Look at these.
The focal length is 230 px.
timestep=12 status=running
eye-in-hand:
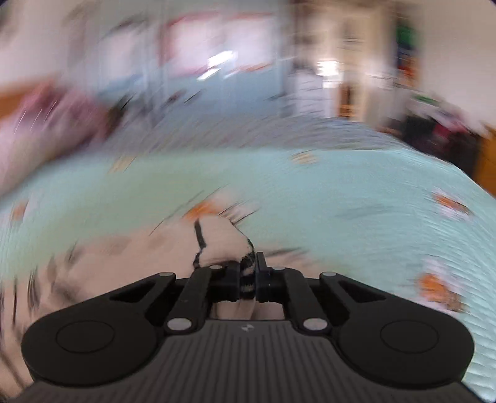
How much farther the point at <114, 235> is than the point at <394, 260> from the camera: 0.07 m.
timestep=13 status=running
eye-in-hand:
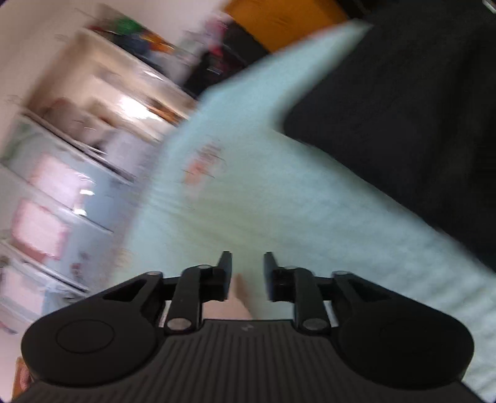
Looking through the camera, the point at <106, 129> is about 2.30 m away.
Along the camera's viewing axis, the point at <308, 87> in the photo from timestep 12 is 2.05 m out.
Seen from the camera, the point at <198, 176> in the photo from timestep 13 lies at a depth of 0.46 m.
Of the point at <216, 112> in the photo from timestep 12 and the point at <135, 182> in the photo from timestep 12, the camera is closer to the point at <135, 182> in the photo from timestep 12.
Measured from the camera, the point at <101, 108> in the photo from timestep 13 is 2.53 m away.
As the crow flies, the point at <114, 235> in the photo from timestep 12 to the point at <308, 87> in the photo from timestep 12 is 2.23 m.
